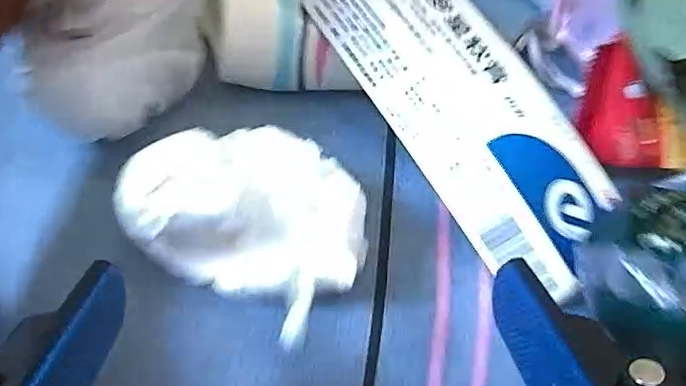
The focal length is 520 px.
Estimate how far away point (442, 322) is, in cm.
15.6
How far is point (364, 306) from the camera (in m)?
0.160
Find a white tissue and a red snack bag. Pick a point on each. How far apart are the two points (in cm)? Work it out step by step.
White tissue: at (250, 211), depth ≈ 13.8 cm
Red snack bag: at (626, 127), depth ≈ 15.5 cm
Difference across the image ≈ 12.7 cm
Depth difference = 15.5 − 13.8 = 1.7 cm
Total distance = √(difference across the image² + depth difference²) = √(12.7² + 1.7²) = 12.8 cm
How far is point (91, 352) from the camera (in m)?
0.091
